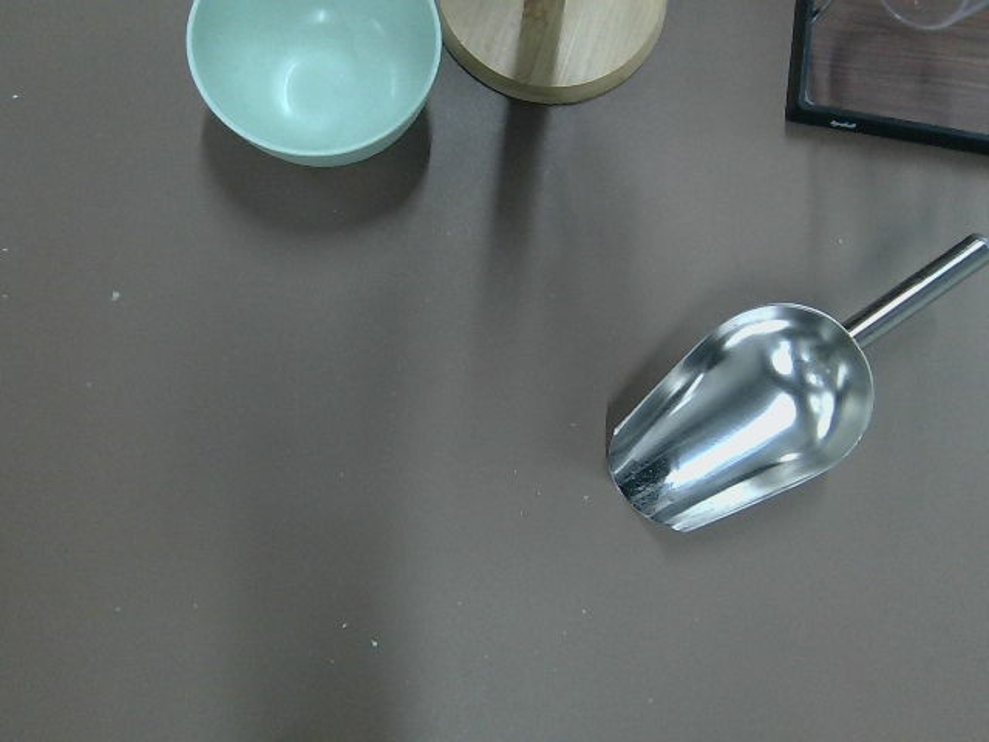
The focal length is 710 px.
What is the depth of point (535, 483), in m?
0.413
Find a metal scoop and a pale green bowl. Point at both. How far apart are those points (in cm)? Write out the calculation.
Metal scoop: pixel (742, 408), depth ≈ 40.2 cm
Pale green bowl: pixel (316, 71), depth ≈ 42.5 cm
Difference across the image ≈ 31.6 cm
Depth difference = 42.5 − 40.2 = 2.3 cm
Distance = √(difference across the image² + depth difference²) = √(31.6² + 2.3²) = 31.7 cm
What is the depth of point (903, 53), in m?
0.454
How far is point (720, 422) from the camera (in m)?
0.401
